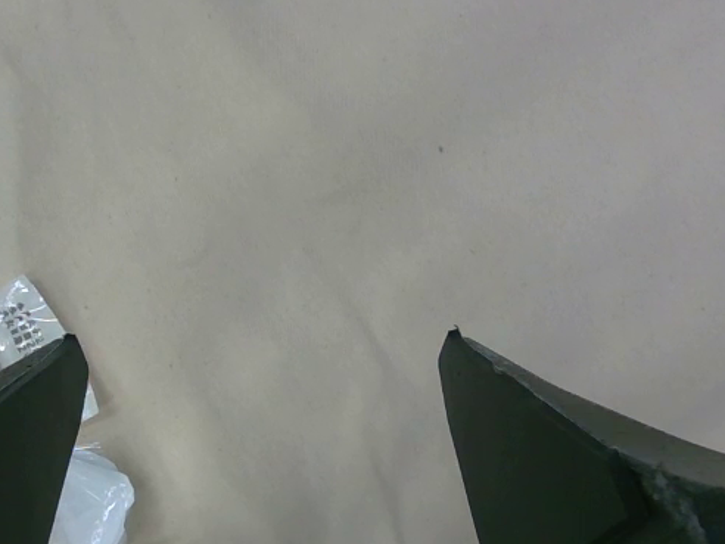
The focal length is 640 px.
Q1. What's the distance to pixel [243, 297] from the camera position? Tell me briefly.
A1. In camera coordinates, pixel [243, 297] has a depth of 24.0 cm.

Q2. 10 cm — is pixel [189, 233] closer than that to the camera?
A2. No.

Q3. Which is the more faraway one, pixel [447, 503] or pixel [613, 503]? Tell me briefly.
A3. Between pixel [447, 503] and pixel [613, 503], the one lying at greater depth is pixel [447, 503].

